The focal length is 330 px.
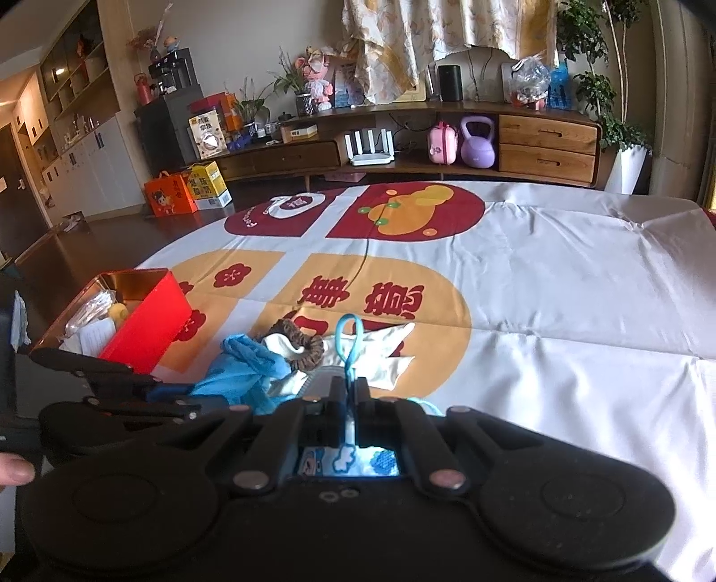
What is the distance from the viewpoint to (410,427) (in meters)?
0.079

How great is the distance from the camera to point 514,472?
2.10 inches

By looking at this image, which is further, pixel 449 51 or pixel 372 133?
pixel 372 133

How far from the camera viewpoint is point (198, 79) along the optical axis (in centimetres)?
188.1

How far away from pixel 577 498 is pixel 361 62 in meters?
1.930

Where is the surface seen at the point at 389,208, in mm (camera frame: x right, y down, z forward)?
(59, -150, 496)

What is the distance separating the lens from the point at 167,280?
1.094 feet

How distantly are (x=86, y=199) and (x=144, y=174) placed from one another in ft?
4.320

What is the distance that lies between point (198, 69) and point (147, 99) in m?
0.453

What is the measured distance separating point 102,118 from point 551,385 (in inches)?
146.29

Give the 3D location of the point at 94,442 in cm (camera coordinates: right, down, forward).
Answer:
(-11.6, 6.2, 10.8)

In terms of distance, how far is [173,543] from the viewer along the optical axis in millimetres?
35

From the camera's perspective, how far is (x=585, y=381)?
0.214m

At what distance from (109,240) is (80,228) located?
1493 millimetres

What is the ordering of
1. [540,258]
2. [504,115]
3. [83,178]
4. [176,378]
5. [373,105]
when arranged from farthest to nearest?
1. [83,178]
2. [373,105]
3. [504,115]
4. [540,258]
5. [176,378]

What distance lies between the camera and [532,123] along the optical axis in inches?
46.74

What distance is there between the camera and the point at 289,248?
0.455m

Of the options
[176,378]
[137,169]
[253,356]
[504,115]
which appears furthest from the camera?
[137,169]

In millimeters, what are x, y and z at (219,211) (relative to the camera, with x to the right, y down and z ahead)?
(-858, -611, 1997)

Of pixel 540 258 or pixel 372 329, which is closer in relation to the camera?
pixel 372 329

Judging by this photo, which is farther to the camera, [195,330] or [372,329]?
[195,330]

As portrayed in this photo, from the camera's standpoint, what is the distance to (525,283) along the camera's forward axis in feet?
1.048

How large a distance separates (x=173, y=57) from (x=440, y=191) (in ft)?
8.041
